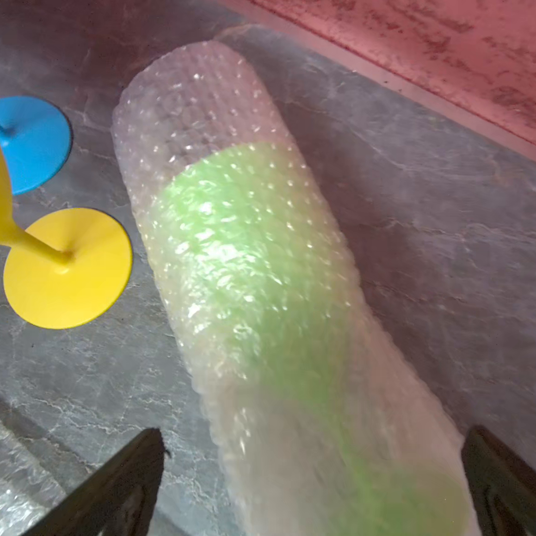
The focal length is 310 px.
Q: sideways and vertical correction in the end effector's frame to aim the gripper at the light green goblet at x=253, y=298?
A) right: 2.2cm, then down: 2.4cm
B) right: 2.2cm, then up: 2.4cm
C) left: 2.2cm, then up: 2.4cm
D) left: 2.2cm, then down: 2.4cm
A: C
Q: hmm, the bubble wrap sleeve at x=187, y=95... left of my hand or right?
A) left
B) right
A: A
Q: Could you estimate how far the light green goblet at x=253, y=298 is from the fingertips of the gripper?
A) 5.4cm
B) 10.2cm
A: A
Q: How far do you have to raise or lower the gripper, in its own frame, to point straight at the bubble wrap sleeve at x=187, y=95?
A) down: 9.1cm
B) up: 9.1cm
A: B
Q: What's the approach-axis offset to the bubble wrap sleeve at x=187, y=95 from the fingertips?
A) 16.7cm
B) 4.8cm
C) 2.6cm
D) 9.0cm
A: D
